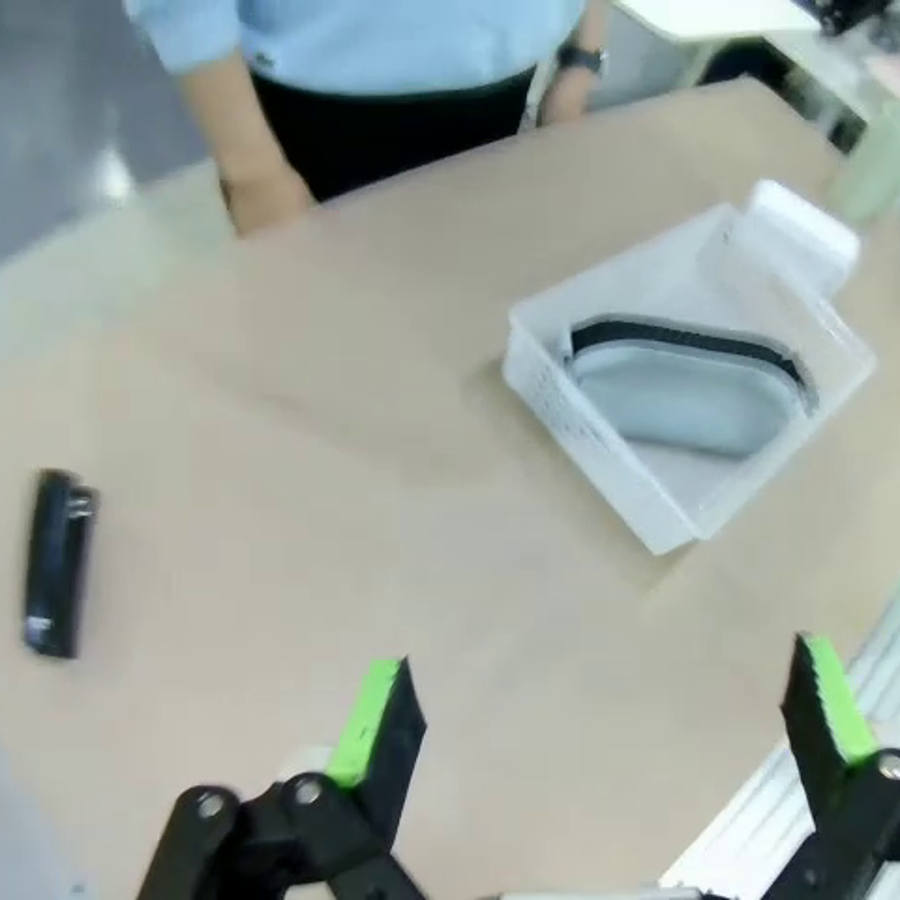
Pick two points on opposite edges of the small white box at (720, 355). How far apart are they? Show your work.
Physical span ≈ 21.4 cm
Endpoints: (631, 250), (798, 447)
Span in the image = √((798 − 631)² + (447 − 250)²) = 258 px
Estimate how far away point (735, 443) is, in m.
0.547
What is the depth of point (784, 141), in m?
0.870
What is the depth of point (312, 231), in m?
0.549
